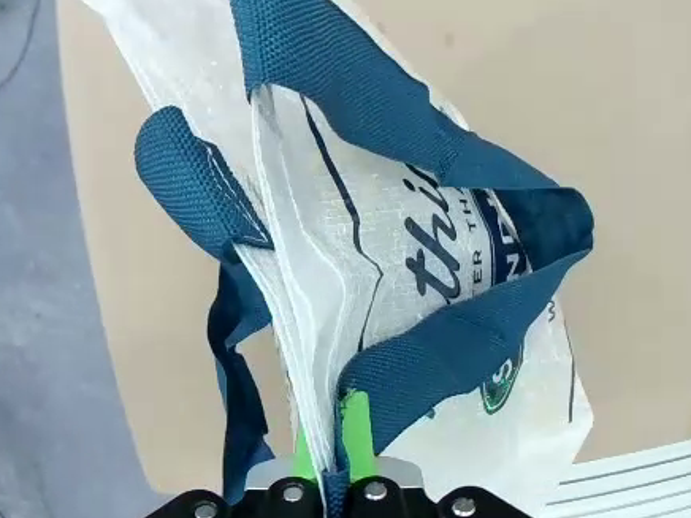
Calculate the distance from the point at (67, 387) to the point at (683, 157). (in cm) ~168.8 cm
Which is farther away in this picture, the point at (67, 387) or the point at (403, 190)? the point at (67, 387)
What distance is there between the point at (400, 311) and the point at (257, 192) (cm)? ~5.2 cm
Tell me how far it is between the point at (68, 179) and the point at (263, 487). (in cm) ~156.7 cm
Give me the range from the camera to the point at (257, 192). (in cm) ~13.0 cm
